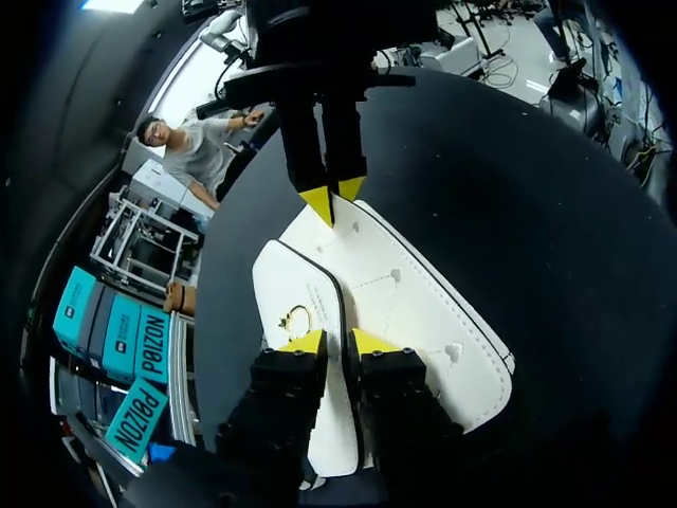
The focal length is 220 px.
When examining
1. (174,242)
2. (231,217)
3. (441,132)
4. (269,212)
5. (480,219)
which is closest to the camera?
(480,219)

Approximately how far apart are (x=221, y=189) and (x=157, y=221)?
99.62 inches

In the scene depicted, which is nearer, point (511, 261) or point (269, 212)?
point (511, 261)

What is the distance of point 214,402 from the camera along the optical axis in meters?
0.273

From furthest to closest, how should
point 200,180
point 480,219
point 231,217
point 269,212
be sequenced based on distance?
point 200,180
point 231,217
point 269,212
point 480,219

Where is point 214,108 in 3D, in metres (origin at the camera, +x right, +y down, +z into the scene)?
(-0.070, -0.081, 0.093)

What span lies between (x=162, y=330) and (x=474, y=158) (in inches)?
45.03

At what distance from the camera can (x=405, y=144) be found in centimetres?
20.8

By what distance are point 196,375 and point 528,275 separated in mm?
553

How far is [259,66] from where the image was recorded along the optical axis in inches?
3.28

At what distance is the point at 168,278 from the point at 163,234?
853 millimetres

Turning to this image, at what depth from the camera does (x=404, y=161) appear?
0.201 meters

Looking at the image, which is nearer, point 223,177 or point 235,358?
point 235,358

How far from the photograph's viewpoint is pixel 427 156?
184 mm

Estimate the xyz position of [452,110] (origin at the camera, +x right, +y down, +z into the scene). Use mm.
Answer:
(122, -151, 181)

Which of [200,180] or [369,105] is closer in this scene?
[369,105]

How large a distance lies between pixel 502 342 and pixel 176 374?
993 mm

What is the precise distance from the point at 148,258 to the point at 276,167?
314.0 cm

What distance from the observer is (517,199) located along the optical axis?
116 mm

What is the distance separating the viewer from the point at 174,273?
251.7cm

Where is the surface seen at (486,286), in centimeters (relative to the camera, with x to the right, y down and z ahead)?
(9.2, 2.1, 11.7)

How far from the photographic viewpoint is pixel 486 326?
104mm

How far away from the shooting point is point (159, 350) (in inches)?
25.43
